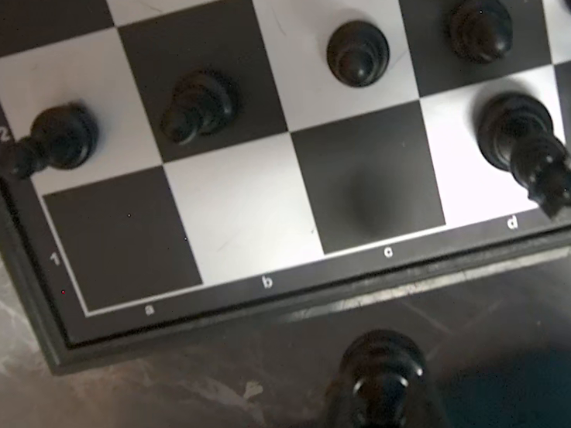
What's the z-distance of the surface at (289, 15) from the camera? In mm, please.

128

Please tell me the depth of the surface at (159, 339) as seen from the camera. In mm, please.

172

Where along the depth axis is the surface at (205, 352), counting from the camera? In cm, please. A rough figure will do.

20

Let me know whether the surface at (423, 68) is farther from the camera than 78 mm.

Yes.

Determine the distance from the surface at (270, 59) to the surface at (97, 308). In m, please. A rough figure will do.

0.09

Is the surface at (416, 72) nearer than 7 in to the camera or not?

Yes.

